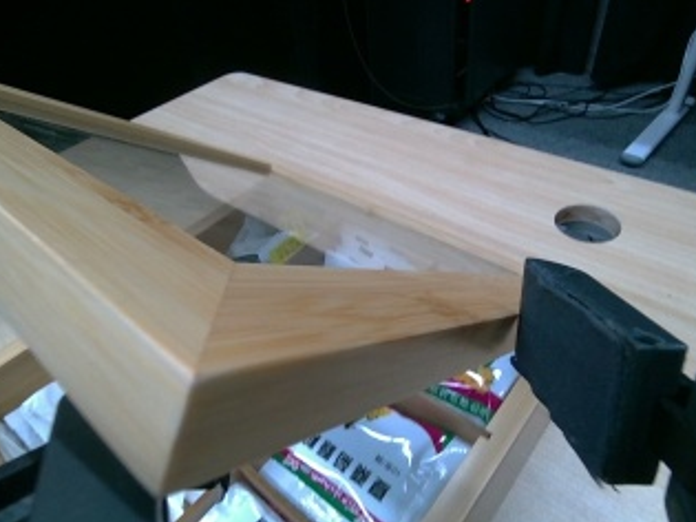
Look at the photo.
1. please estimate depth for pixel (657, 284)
33 cm
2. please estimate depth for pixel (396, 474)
19 cm
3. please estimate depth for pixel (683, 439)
6 cm
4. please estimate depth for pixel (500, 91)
206 cm
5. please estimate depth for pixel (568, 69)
211 cm
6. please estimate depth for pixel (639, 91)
195 cm
